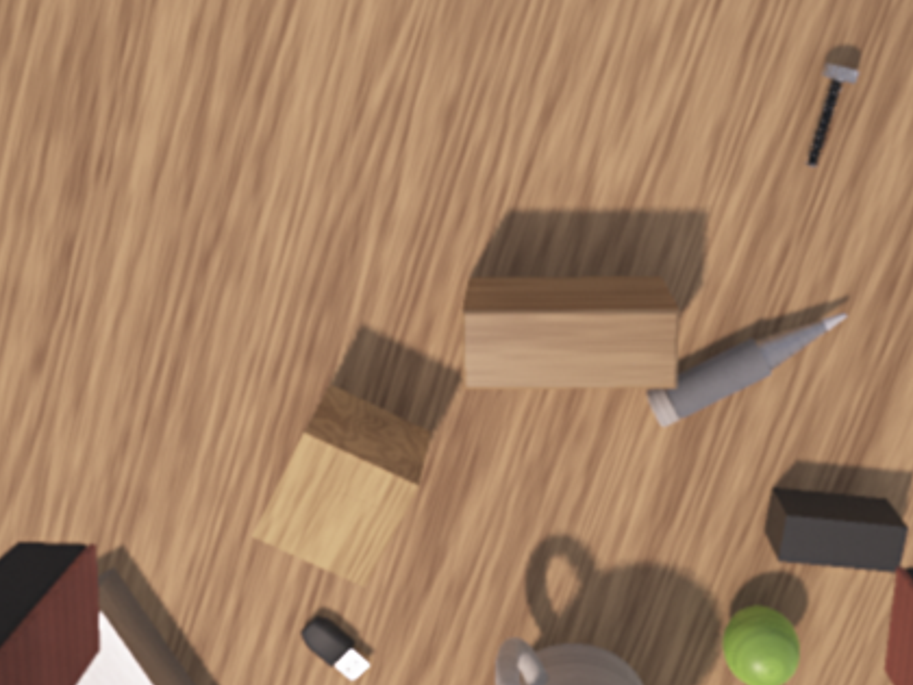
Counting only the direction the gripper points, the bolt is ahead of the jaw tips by 27.6 cm.
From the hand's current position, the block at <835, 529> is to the right.
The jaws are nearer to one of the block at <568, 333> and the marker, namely the block.
